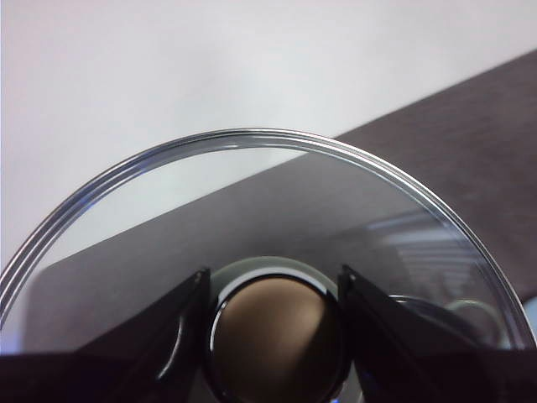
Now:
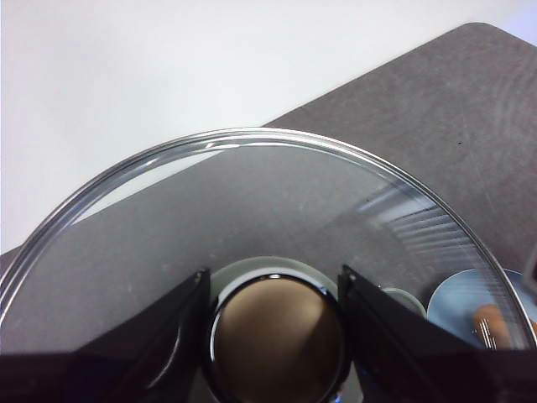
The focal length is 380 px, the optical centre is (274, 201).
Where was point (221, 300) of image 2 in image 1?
moved
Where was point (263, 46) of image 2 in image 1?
[368, 50]
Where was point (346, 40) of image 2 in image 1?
[455, 44]
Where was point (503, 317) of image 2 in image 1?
moved
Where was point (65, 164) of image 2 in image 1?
hidden
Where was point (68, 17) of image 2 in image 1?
[197, 24]
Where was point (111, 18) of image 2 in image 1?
[232, 26]
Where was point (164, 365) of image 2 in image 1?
on the gripper
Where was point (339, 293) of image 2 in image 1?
on the gripper
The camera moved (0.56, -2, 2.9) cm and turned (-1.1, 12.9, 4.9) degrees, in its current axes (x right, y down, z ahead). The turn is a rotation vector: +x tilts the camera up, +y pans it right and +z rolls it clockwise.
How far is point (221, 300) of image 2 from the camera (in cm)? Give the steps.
Same point in image 1: it moved, so can't triangulate
Depth ≈ 10.8 cm
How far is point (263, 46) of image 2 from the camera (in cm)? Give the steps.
Same point in image 1: (368, 50)
Lens distortion: small
Without the rotation = (368, 50) rotated by (1.1, -12.9, -4.9) degrees = (268, 42)
Parallax in x = 268 - 263 = 5 px, too small to triangulate
Depth ≈ 69.3 cm
